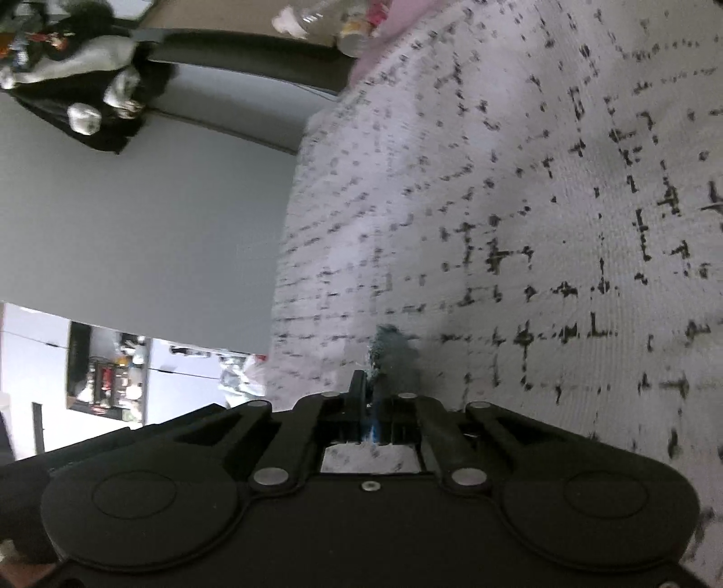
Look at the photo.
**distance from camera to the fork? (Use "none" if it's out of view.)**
none

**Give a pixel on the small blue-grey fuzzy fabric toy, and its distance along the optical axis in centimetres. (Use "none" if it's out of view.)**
(393, 357), 22.9 cm

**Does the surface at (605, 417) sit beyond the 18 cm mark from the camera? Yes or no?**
no

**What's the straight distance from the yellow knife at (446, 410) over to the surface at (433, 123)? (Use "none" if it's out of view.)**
none

